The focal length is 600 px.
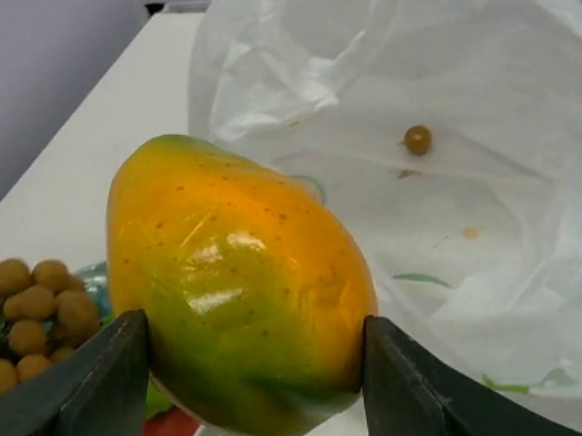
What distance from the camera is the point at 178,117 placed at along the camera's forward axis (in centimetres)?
64.7

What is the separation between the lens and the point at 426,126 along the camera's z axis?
54.1 cm

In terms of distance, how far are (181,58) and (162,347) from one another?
63.3 cm

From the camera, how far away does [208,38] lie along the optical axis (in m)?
0.41

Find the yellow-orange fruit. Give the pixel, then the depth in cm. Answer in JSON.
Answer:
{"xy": [231, 277], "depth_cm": 13.2}

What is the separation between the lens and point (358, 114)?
0.58 metres

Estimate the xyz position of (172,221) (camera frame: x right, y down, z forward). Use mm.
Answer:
(-29, 1, 142)

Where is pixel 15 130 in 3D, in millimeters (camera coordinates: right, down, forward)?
(-338, -107, 718)

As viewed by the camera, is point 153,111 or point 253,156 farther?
point 153,111

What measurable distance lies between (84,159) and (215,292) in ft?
1.84

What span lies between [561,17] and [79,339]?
0.35 m

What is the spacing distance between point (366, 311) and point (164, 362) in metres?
0.05

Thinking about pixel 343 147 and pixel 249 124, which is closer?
pixel 249 124

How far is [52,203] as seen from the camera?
0.61m

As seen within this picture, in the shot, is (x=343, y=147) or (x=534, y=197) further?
(x=343, y=147)

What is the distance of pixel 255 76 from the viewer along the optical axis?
1.121 ft

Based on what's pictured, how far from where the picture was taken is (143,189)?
0.16 m

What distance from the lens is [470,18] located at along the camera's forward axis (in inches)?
13.52
